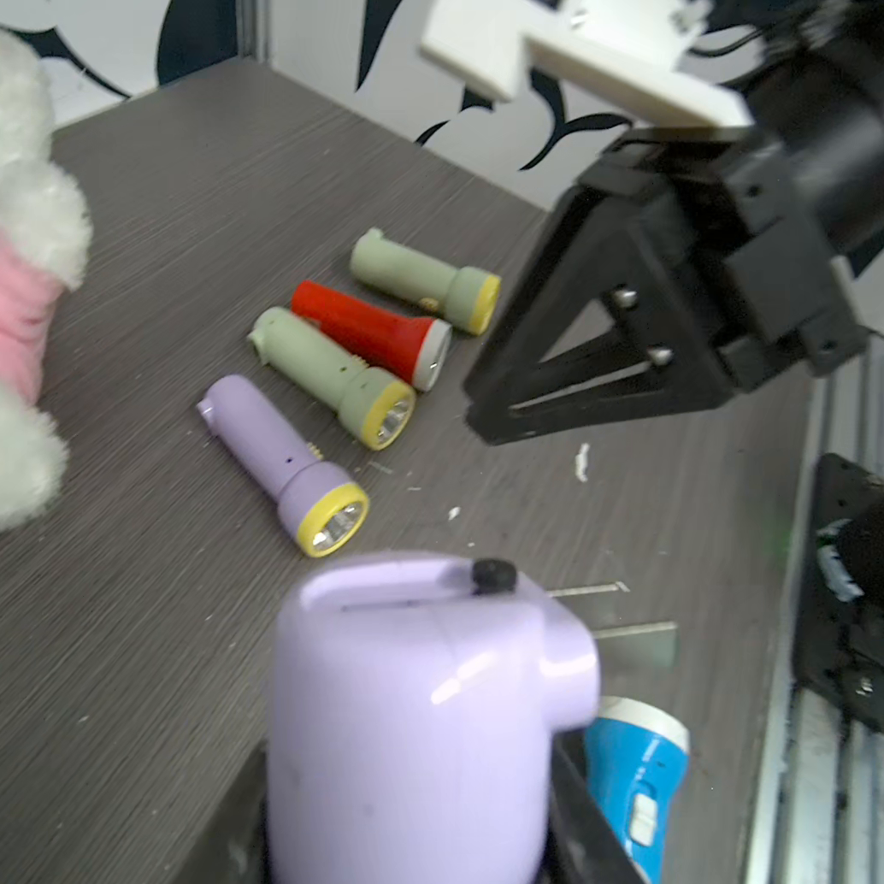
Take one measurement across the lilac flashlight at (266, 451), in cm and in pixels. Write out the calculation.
Actual size ≈ 12.1 cm
Edge pixels: (209, 390), (349, 538)
Apparent size = √((349 − 209)² + (538 − 390)²) = 204 px
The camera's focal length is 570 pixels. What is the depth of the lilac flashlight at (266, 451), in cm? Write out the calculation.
Distance from the camera = focal length × actual size / apparent size = 570 × 12.1 / 204 = 33.8 cm
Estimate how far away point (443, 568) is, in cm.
7.9
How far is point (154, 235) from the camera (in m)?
0.481
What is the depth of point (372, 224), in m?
0.546
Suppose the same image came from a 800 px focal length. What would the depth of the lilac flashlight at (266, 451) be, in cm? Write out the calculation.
Distance from the camera = focal length × actual size / apparent size = 800 × 12.1 / 204 = 47.5 cm
